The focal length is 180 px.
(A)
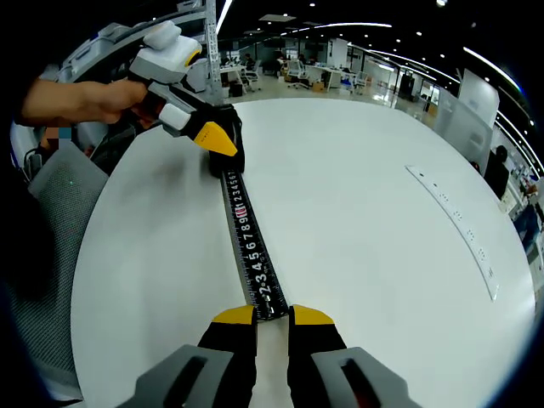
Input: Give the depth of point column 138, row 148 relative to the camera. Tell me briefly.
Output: Maybe 33.4 centimeters.
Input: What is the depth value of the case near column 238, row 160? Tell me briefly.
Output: Estimated at 21.4 centimeters.
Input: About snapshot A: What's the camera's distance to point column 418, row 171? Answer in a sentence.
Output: I'd say 25.5 centimeters.
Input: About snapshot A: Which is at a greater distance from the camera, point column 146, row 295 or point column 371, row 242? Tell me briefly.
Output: Point column 371, row 242, by depth.
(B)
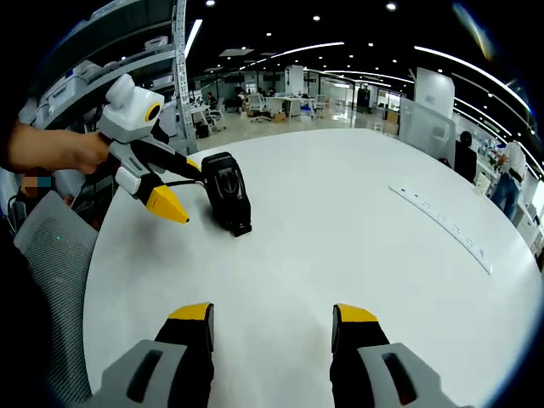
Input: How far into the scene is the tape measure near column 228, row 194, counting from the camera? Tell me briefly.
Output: Maybe 20.9 centimeters.
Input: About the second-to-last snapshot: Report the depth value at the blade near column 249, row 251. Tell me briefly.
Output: Somewhere near 14.1 centimeters.
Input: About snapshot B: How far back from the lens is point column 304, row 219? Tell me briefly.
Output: Looks like 24.4 centimeters.
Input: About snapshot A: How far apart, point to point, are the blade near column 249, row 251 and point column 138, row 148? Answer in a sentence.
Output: It comes to 42.7 centimeters.
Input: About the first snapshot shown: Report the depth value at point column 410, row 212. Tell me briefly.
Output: Around 19.1 centimeters.
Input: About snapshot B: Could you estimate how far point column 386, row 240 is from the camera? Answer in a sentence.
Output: It's 20.8 centimeters away.
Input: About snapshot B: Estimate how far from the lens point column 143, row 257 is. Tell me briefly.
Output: Around 19.4 centimeters.
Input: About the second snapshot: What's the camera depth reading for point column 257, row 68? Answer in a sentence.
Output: The camera is 450.2 centimeters from point column 257, row 68.
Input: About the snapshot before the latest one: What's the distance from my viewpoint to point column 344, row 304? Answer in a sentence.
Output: Point column 344, row 304 sits about 12.9 centimeters away.
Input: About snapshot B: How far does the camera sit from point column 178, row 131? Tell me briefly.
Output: Roughly 96.2 centimeters.
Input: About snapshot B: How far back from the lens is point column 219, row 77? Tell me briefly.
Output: Roughly 439.1 centimeters.
